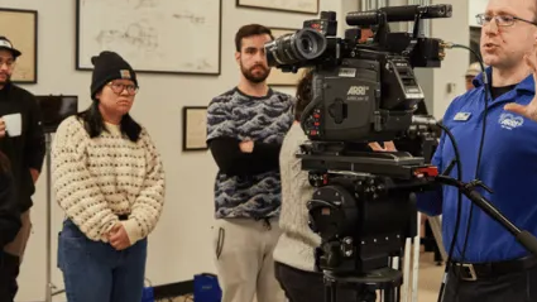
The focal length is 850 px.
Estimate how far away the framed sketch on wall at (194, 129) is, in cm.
585.9
